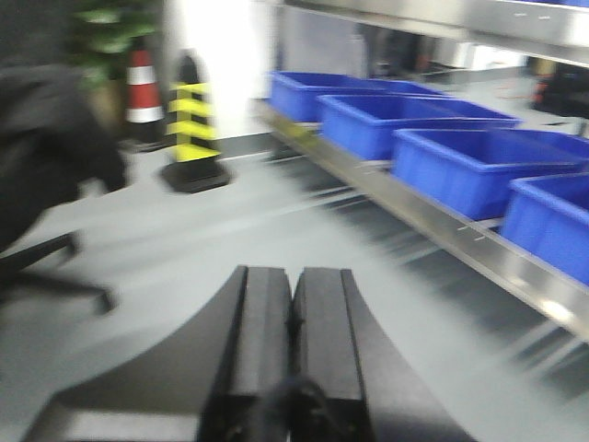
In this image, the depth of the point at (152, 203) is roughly 6.7 feet.
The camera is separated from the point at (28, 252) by 5.0 feet.
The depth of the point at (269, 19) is 7.5 feet.
